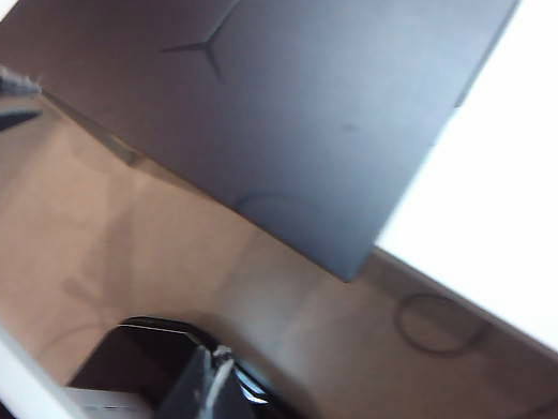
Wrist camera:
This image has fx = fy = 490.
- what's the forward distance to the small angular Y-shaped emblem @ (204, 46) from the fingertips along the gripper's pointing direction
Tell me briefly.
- Estimated 0.297 m.
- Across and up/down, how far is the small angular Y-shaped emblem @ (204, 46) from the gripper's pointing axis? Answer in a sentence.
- It's 0.036 m left and 0.038 m down in the gripper's frame.
